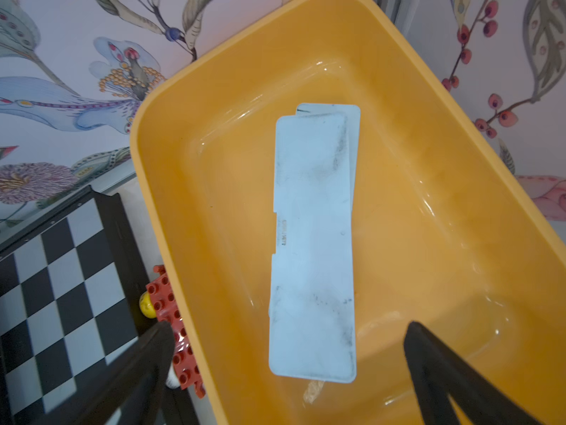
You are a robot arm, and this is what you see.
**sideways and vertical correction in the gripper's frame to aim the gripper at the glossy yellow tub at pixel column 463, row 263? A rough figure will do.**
Right by 0.16 metres, then down by 0.05 metres.

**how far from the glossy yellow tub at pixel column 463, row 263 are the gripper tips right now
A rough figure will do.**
0.20 metres.

